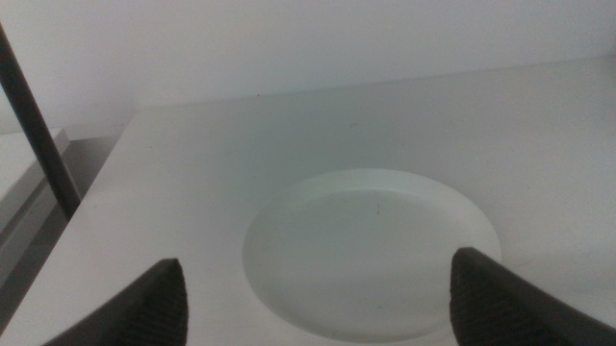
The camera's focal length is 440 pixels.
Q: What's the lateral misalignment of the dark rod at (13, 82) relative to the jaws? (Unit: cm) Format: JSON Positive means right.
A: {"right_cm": -24.7}
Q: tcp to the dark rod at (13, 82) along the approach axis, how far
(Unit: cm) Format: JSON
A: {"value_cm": 26.5}
